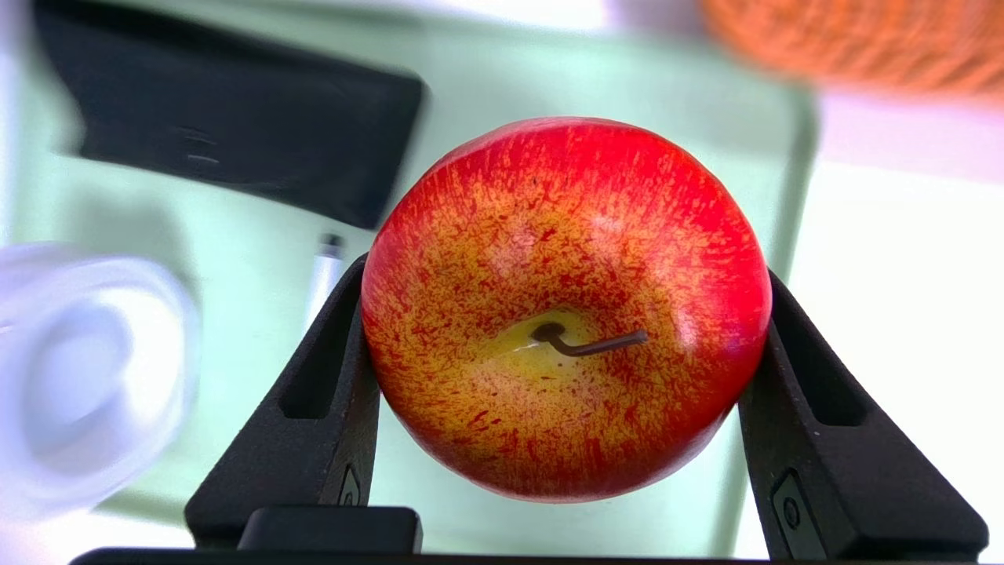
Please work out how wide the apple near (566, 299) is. 2.6 in
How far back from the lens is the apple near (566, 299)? 3.2 in
